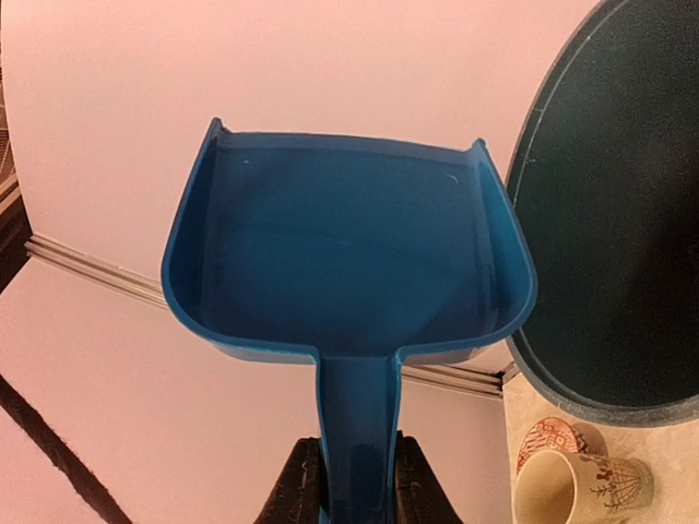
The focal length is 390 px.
Along the camera's viewing axis, the spot at column 547, row 23 is twenty-eight centimetres out.
distance from the spot at column 125, row 353 to the spot at column 547, row 23 is roughly seventy-one centimetres
In this image, the depth of the spot at column 330, row 509 is roughly eight centimetres.
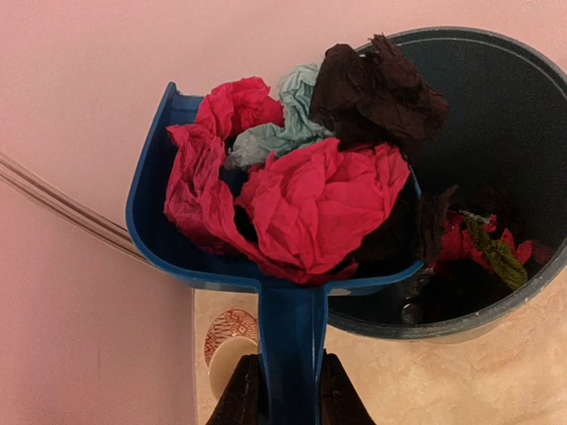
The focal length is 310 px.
Along the camera's viewing axis, the spot at column 232, row 51 is thirty-four centimetres out.
distance from the spot at column 63, row 232 to the spot at column 114, row 77 is roughly thirty-one centimetres
In this image, the depth of the spot at column 114, row 77 is roughly thirty-four centimetres.
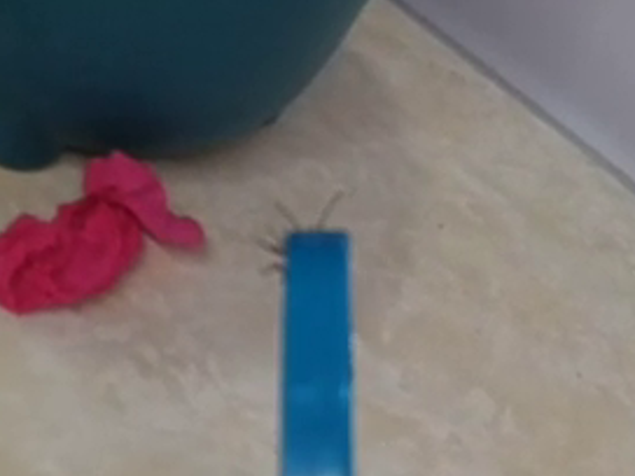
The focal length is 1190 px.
Along the camera's viewing axis, the spot at column 570, row 129 is sixty-five centimetres out.
distance from the spot at column 89, row 129 to the spot at column 615, row 346 is roughly twenty-four centimetres
In this image, the depth of the spot at column 89, row 129 is roughly forty-one centimetres.
